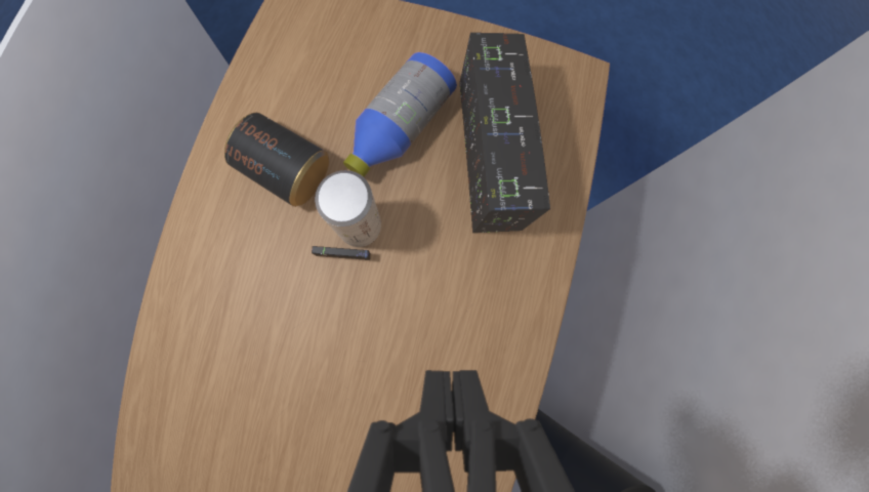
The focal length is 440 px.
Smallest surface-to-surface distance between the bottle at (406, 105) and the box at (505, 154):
9 mm
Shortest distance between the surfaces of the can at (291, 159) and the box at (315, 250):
50 mm
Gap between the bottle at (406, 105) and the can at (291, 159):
19 mm
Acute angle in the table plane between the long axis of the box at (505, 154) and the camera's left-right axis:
86 deg
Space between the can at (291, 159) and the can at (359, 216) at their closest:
41 mm
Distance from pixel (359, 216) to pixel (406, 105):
162 mm
